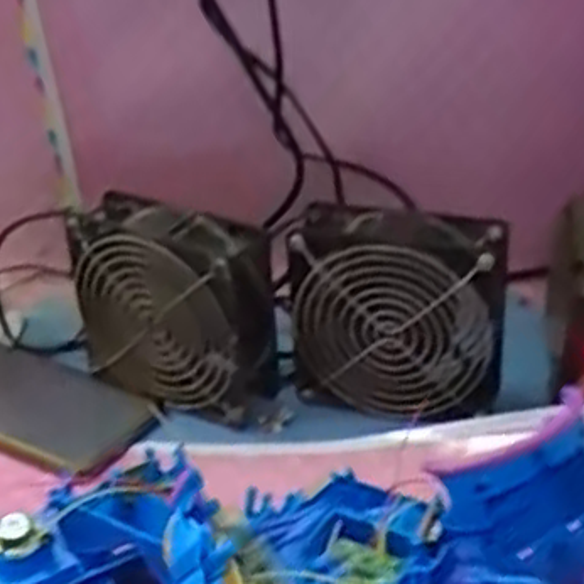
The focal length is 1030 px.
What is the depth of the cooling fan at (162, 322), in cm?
61.2
